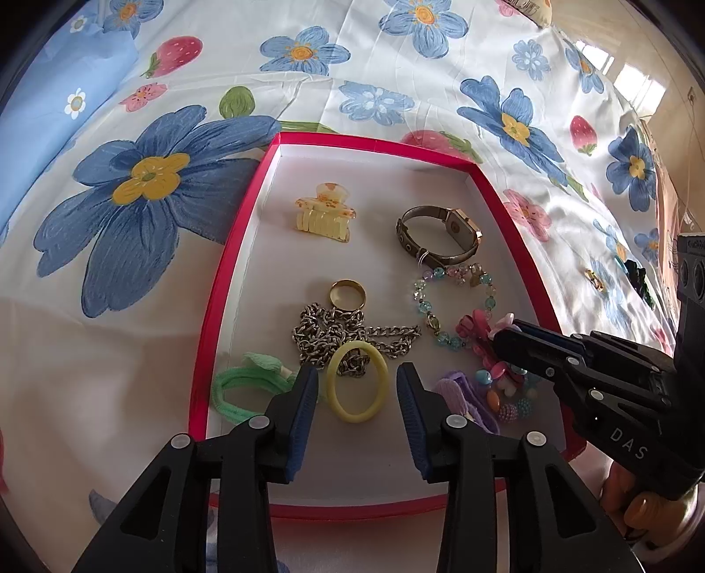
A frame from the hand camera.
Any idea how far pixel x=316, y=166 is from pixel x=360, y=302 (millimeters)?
148
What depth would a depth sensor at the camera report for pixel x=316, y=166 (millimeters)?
233
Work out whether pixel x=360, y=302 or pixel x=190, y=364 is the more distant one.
pixel x=360, y=302
